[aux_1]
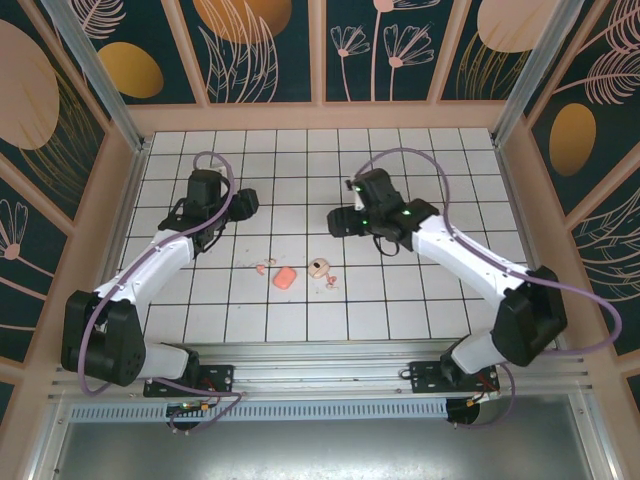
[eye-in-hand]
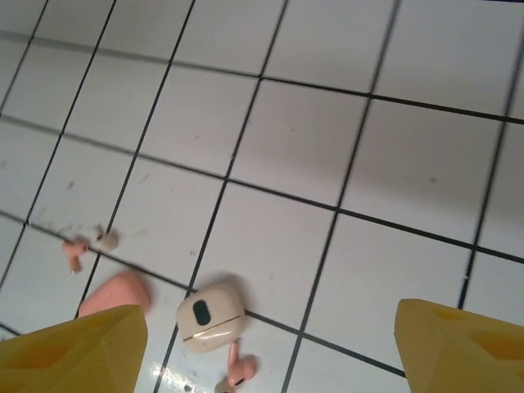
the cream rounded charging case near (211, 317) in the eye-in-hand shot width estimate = 0.054 m
